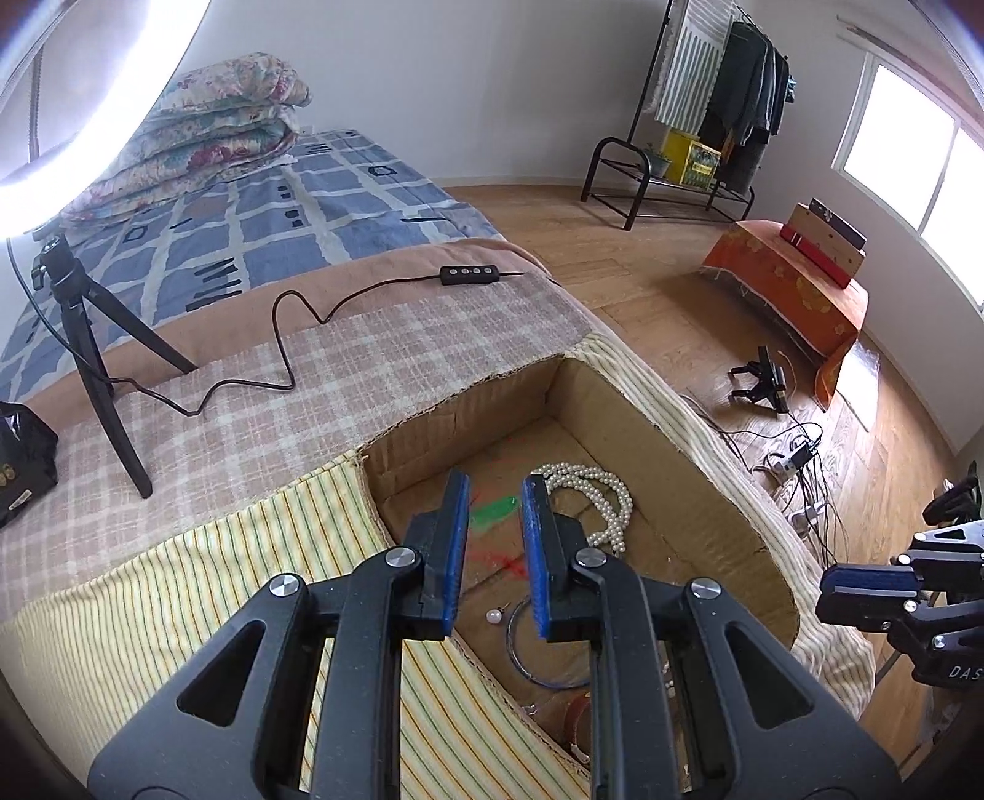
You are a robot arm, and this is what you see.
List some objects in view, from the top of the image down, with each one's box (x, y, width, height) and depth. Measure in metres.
- yellow box: [662, 130, 59, 58]; 1.518 m
- black inline remote control: [440, 265, 60, 21]; 0.426 m
- cardboard box: [363, 357, 435, 385]; 0.269 m
- white pearl necklace: [533, 462, 100, 94]; 0.254 m

